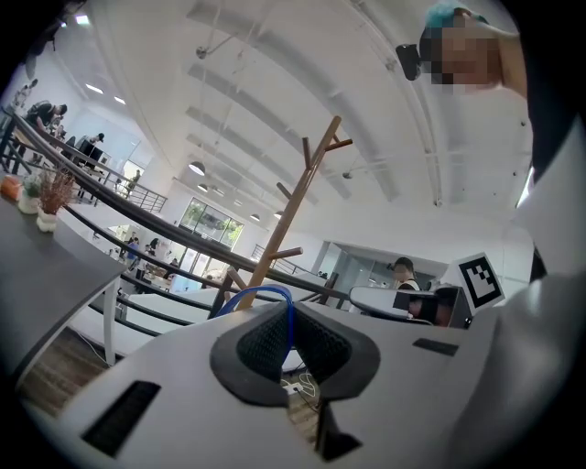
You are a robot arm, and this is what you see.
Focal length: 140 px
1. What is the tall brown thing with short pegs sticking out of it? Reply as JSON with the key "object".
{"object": "wooden coat rack"}
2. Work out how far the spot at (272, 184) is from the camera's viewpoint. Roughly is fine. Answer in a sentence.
It's roughly 5.3 m from the lens.
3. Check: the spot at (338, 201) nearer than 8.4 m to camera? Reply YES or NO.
YES
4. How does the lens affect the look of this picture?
It is a wide fisheye view, with curved distortion and dark, rounded corners.
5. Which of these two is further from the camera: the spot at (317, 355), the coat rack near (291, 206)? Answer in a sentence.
I'd go with the coat rack near (291, 206).
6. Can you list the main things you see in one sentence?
I see a wooden coat rack, dark railings, a table with small plants, hanging lamps, several people, a black and white square marker and gripper fingers.
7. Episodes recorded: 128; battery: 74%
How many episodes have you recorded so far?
128 episodes
